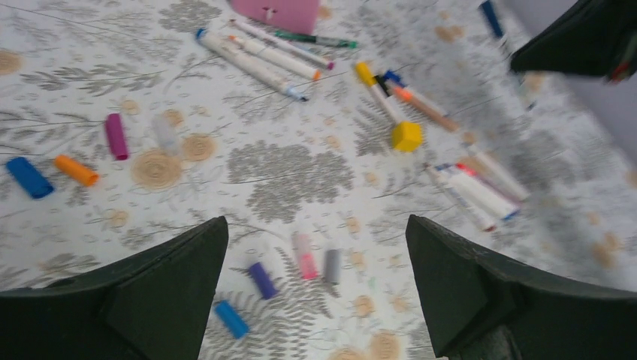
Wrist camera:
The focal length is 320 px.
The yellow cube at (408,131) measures 3.5 cm across.
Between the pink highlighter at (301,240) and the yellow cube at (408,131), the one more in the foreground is the pink highlighter.
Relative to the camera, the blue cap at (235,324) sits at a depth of 24.5 cm.
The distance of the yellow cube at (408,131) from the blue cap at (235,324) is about 26.9 cm.
